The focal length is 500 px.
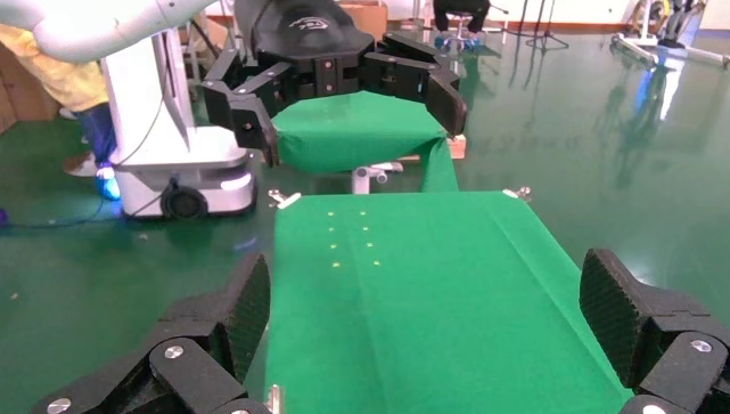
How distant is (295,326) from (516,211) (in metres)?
0.53

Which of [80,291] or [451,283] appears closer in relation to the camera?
[451,283]

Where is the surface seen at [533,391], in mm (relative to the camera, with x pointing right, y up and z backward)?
(217, -237, -613)

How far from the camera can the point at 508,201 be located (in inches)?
41.41

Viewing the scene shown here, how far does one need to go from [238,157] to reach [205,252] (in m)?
0.35

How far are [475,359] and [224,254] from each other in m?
1.20

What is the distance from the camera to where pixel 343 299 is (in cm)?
77.5

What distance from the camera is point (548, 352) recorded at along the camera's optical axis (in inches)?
26.41

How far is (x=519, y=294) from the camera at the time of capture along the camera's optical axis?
0.78 meters

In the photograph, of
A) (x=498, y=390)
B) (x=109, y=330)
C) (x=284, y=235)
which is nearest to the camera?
(x=498, y=390)

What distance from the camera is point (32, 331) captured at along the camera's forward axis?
140.4cm

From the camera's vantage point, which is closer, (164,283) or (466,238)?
(466,238)

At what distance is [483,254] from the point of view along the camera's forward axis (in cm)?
88.2

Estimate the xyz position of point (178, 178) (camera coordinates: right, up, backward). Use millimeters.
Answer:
(-642, 96, -1761)

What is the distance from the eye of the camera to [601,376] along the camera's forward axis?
0.63 meters

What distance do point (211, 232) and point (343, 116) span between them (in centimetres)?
72.0

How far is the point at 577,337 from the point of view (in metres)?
0.69

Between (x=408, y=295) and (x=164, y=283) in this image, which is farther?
(x=164, y=283)

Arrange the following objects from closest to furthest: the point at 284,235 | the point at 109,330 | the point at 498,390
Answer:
1. the point at 498,390
2. the point at 284,235
3. the point at 109,330

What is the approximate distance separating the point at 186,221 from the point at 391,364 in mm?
1401

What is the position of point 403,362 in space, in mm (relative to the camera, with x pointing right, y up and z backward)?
(53, -212, -667)

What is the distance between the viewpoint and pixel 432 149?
1.40 metres

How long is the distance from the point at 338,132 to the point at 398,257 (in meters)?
0.54
